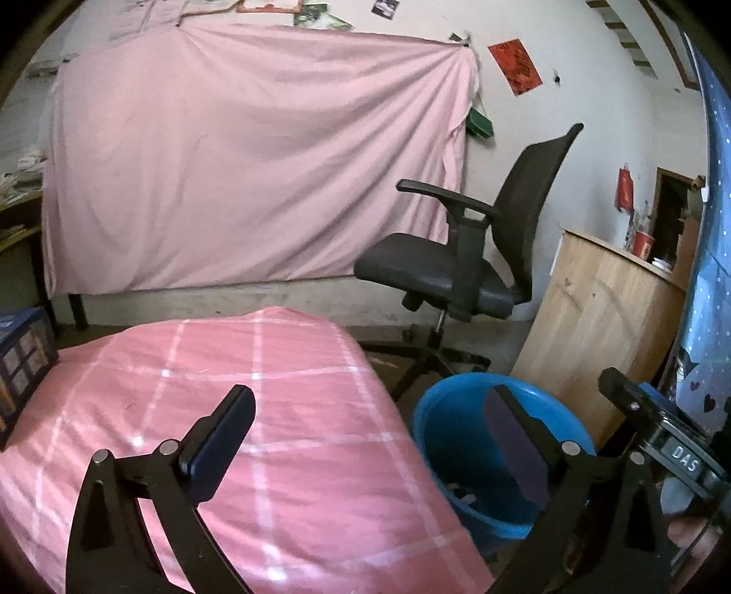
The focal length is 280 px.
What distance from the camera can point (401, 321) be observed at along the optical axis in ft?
4.62

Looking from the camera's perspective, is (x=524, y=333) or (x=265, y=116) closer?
(x=265, y=116)

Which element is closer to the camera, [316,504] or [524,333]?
[316,504]

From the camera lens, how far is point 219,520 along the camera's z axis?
0.383 ft

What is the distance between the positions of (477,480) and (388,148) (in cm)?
108.2

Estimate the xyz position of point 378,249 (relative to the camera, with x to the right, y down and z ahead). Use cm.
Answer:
(3.2, -16.6, 77.9)

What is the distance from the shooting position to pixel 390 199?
105.0 centimetres

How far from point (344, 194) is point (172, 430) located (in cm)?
97.9

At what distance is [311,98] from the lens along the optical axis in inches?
31.49

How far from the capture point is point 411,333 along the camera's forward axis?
1.28 metres

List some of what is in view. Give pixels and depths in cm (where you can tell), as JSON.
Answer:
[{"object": "pink sheet", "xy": [251, 160], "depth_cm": 84.7}, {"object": "pink checked cloth", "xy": [283, 411], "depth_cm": 22.1}, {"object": "dark box", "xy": [23, 361]}, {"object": "bin", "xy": [452, 411], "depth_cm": 38.4}]

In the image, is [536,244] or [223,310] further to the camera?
[536,244]

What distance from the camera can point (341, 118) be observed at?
86.5 centimetres

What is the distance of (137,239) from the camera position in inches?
31.23

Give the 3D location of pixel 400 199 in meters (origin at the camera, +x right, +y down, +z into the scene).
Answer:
(0.135, -0.436, 1.061)

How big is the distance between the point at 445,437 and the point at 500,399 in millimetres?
372

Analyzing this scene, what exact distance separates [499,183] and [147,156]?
155.4cm

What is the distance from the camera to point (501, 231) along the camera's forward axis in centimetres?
74.0
